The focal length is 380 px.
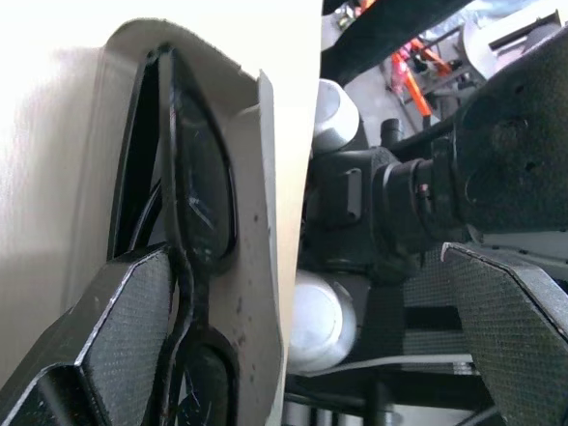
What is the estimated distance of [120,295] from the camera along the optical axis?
0.07m

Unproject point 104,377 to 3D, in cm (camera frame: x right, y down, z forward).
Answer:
(-3.0, 2.8, 6.3)

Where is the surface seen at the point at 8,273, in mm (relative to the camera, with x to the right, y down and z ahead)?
(-62, 14, 82)

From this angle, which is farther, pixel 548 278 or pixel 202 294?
pixel 202 294

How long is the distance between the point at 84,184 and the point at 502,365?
0.348 ft

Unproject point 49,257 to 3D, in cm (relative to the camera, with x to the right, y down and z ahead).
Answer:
(-5.7, 1.1, 8.9)

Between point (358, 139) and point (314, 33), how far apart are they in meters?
0.21

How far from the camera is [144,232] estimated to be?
9.8 cm

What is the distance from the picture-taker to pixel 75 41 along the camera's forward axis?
4.00 inches

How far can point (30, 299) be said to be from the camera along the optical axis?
0.279ft

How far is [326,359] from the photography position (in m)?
0.32

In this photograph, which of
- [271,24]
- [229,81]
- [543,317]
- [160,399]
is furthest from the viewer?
[271,24]

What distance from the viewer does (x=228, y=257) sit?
0.12 metres

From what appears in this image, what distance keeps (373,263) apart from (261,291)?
0.733 feet

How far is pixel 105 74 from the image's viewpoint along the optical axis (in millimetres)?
106

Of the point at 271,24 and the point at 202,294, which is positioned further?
the point at 271,24

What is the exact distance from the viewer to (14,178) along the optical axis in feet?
0.28

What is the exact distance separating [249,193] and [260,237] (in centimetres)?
1.5

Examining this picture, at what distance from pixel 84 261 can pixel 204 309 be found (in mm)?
33

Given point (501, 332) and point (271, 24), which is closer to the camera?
point (501, 332)

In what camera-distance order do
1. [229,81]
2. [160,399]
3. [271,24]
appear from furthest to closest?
[271,24] > [229,81] > [160,399]

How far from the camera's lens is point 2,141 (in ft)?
0.28

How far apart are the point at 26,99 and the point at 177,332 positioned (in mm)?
68
